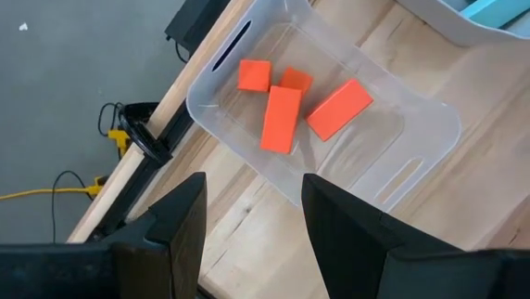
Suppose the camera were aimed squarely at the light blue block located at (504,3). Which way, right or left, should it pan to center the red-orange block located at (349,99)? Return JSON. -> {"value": "left"}
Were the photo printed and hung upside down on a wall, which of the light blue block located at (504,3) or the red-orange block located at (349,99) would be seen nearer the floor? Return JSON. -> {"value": "the light blue block"}
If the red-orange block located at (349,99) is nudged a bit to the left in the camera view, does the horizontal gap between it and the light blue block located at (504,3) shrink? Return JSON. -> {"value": "no"}
